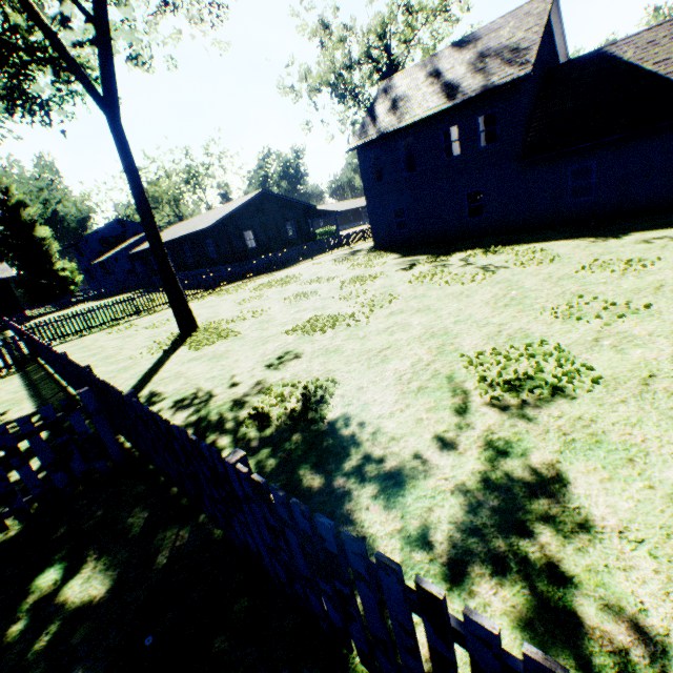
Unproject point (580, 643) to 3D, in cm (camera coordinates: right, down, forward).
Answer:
(148, 185, 203)

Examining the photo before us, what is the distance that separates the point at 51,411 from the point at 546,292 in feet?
31.5

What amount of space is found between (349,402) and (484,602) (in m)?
3.15

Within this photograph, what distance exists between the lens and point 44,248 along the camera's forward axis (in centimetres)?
4075

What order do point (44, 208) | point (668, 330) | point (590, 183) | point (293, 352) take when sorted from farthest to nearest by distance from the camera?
point (44, 208)
point (590, 183)
point (293, 352)
point (668, 330)

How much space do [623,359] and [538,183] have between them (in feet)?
52.0

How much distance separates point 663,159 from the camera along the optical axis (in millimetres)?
13883

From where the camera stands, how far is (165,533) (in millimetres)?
3582

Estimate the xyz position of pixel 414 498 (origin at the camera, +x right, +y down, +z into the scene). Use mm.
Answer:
(765, 1586, 3285)

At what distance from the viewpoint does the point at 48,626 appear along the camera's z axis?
2.89m

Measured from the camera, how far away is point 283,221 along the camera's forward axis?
109 ft

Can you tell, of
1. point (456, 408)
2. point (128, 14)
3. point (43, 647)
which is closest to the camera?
point (43, 647)

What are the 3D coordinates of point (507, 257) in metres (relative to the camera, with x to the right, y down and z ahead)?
(6.40, -2.97, 12.59)

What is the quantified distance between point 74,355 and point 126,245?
121 feet

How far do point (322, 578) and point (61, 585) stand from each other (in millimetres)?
3034

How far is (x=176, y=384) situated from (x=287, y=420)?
154 inches

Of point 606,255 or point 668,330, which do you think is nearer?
point 668,330

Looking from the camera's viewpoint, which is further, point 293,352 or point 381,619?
point 293,352

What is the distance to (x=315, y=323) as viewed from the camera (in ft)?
32.3

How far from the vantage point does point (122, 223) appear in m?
52.2

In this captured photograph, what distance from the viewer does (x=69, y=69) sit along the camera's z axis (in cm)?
951

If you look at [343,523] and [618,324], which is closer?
[343,523]

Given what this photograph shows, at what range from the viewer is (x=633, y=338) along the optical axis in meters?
5.18
